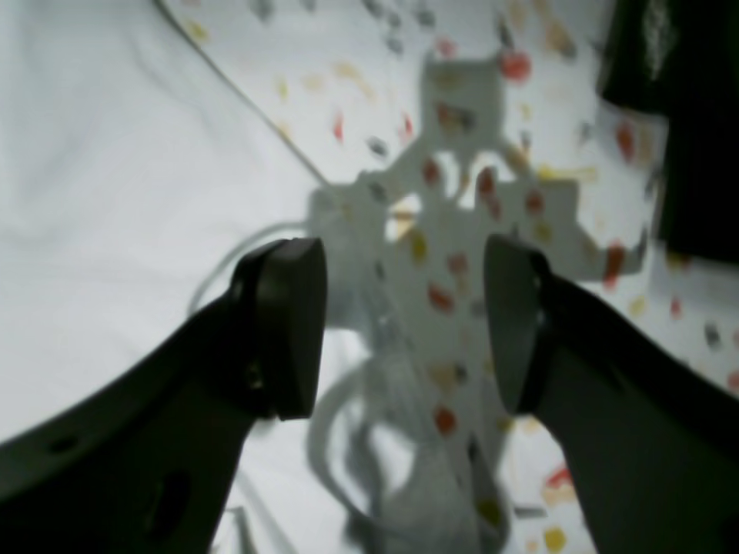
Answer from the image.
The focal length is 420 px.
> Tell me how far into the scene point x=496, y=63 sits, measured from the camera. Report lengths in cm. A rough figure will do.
About 20 centimeters.
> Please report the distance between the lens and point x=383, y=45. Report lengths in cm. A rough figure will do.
About 20 centimeters.
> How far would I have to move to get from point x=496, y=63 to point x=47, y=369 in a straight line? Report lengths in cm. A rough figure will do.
About 26 centimeters.
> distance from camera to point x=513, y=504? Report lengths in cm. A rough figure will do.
About 21 centimeters.
